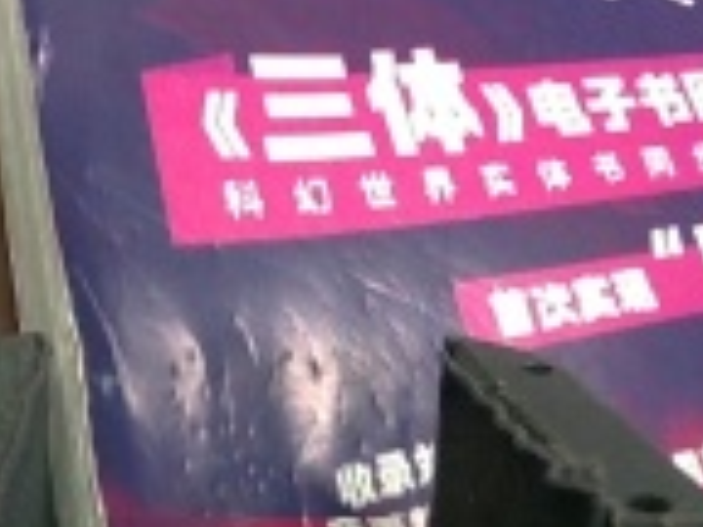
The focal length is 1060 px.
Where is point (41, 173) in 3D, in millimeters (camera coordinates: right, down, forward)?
(-35, -10, 117)

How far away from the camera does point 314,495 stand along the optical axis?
9.9 cm

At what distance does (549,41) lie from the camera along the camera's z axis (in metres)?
0.17

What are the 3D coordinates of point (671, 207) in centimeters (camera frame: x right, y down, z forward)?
(4.4, -0.8, 16.2)

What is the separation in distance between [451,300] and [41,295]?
4.6 cm

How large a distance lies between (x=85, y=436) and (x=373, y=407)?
0.099 feet

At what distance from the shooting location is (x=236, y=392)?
100 millimetres

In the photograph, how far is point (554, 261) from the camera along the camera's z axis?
0.451 feet

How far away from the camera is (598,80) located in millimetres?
168

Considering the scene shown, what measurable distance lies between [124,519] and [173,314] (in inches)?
0.81

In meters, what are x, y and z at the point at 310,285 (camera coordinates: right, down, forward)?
(-0.005, 0.002, 0.112)

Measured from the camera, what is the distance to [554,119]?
160 mm

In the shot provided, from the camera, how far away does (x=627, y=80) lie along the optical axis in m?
0.17

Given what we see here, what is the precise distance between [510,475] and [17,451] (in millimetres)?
38

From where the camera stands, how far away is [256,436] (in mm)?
101

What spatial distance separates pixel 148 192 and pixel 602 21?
3.75 inches

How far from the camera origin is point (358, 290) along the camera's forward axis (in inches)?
4.57
